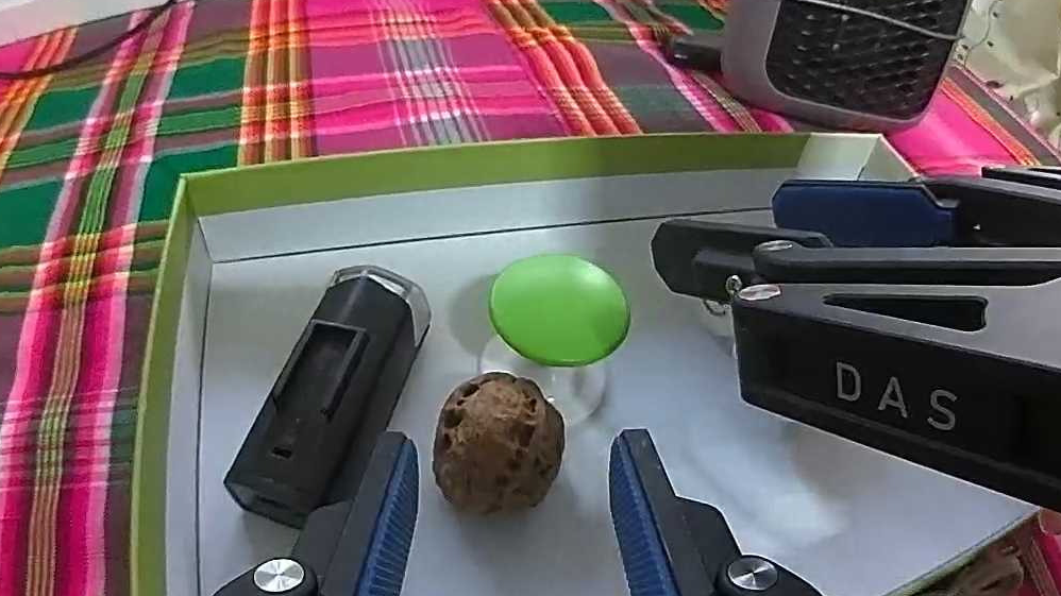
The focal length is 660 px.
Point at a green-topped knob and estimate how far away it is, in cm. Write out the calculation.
Position in the image: (558, 306)
Edges: (488, 311), (630, 311)
Span in pixels = 630 − 488 = 142 px
Real span ≈ 3.3 cm
Depth = focal length × real span ÷ span in pixels = 660 × 3.3 ÷ 142 = 15.3 cm
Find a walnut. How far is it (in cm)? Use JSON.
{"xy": [499, 442], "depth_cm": 13.0}
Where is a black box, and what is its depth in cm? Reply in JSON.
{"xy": [326, 388], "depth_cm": 13.8}
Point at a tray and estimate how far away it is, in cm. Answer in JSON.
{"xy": [172, 325], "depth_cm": 14.1}
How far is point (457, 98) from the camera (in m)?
0.259
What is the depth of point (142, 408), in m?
0.114
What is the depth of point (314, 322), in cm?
14.9
